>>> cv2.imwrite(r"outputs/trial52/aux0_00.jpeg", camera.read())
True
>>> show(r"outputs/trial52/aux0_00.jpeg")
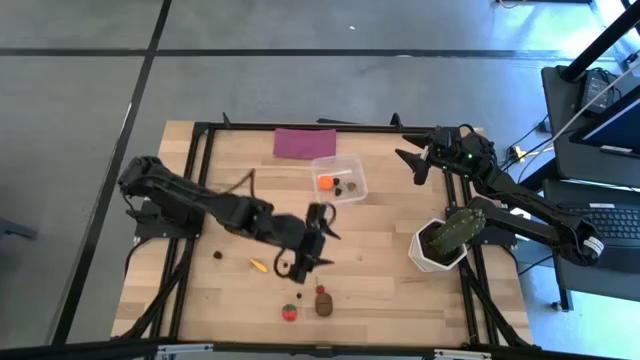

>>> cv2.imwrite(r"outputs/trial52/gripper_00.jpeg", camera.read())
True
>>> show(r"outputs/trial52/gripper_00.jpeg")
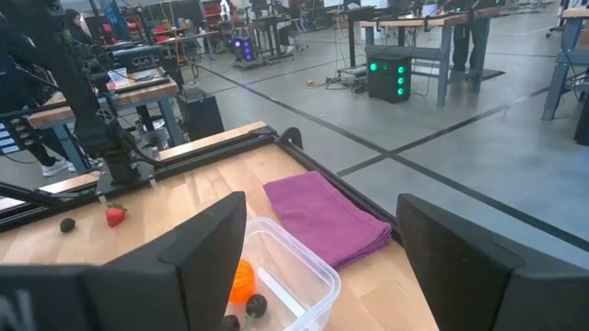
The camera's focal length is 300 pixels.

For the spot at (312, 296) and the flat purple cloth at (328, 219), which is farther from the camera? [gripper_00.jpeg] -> flat purple cloth at (328, 219)
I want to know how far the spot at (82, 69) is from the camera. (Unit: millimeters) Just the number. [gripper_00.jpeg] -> 552
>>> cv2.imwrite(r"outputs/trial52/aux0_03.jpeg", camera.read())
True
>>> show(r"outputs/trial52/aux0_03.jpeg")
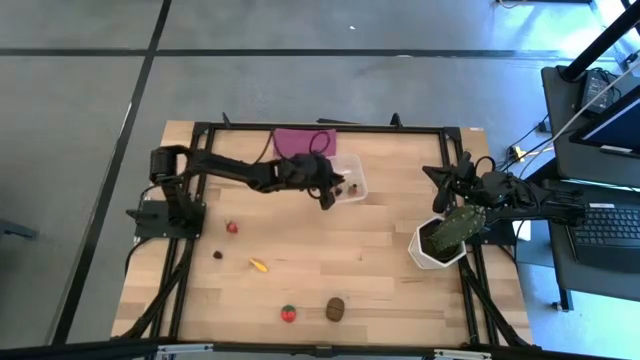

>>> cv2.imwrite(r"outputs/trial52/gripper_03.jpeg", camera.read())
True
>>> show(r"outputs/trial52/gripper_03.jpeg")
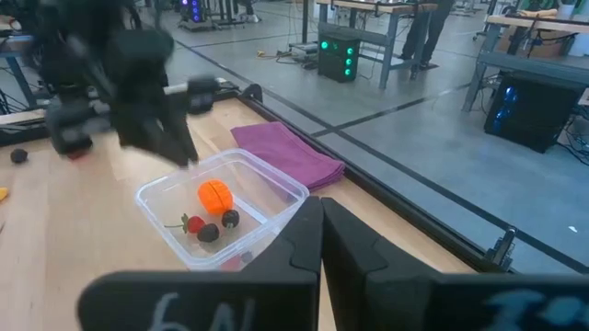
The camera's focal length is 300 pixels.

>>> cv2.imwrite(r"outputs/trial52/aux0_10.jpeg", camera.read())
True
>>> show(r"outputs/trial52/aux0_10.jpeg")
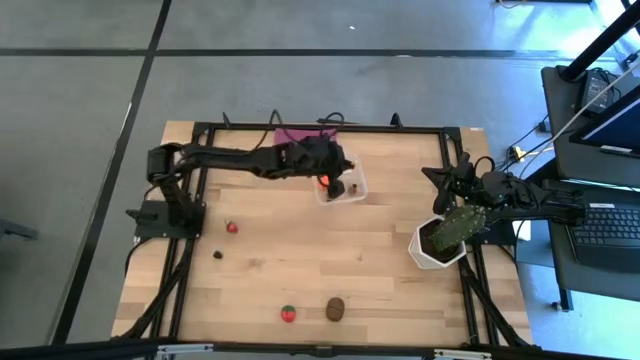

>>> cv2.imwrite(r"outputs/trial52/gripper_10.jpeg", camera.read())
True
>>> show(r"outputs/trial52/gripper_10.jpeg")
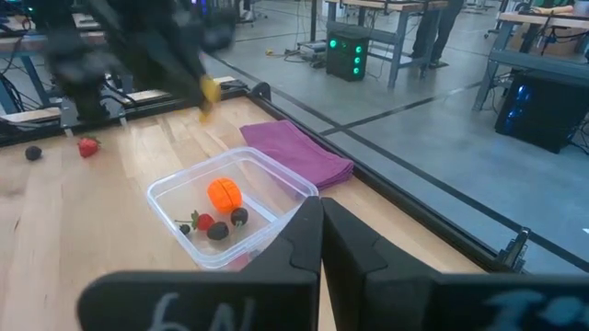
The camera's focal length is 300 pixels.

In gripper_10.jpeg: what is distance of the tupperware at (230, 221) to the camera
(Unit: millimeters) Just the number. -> 417
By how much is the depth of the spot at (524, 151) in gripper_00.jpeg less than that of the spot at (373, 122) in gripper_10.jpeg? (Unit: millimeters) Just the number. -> 472
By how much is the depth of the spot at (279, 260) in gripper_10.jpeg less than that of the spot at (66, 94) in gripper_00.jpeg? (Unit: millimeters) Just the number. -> 489
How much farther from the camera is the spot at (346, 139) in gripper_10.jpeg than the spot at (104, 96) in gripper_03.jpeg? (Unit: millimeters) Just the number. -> 2080
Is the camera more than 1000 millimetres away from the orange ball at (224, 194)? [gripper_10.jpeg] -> No
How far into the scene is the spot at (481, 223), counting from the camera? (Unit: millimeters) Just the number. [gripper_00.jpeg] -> 1595
